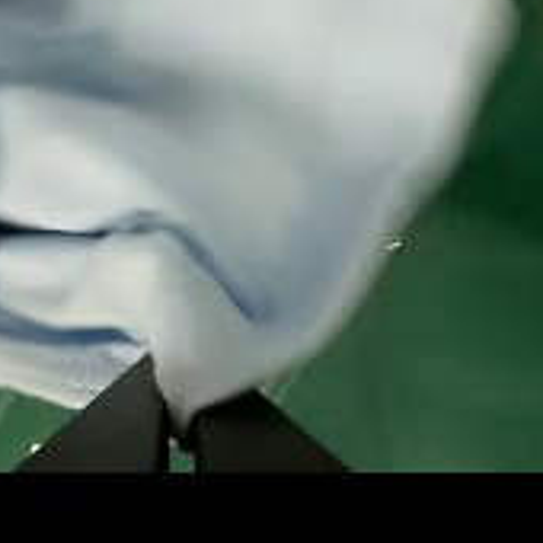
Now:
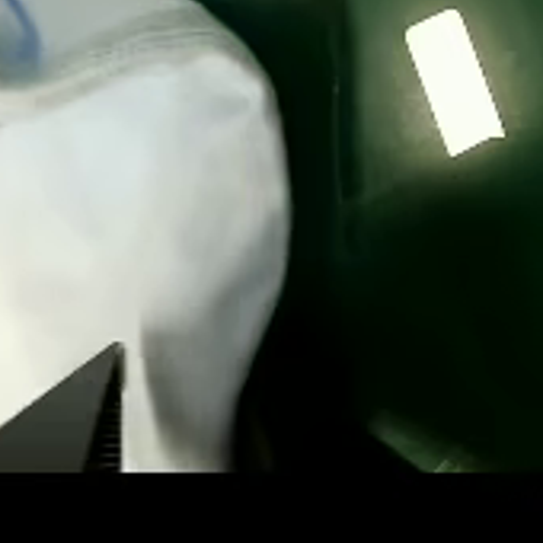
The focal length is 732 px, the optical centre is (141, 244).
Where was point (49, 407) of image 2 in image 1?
on the gripper
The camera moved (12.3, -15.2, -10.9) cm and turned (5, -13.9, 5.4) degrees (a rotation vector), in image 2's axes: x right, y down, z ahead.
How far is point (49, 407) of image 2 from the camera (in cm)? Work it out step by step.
Match in image 1: it moves with the camera, so can't triangulate
Depth by eye ~ 15.4 cm
